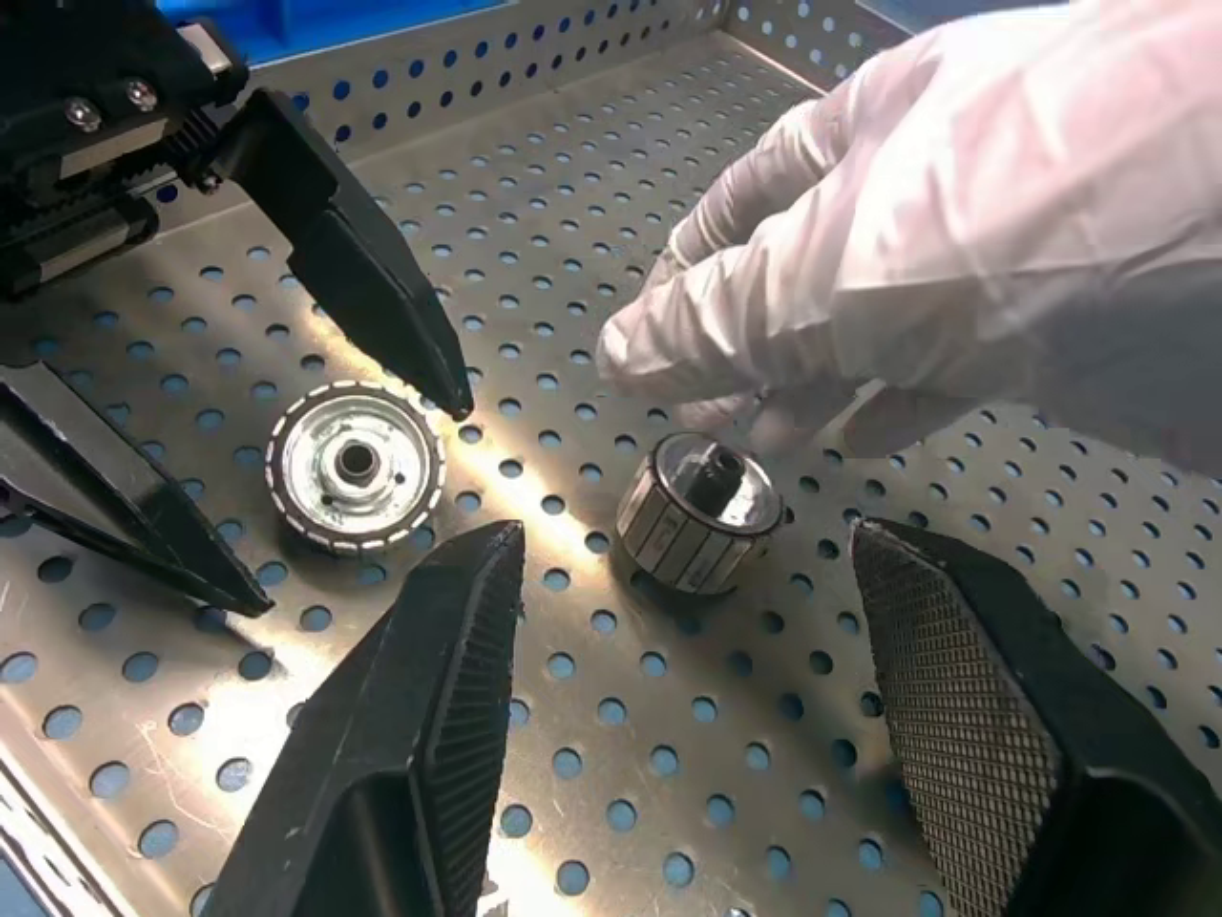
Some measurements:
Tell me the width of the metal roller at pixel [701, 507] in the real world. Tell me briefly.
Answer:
About 3.6 centimeters across.
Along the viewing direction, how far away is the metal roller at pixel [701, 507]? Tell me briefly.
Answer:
18.0 centimeters from the camera.
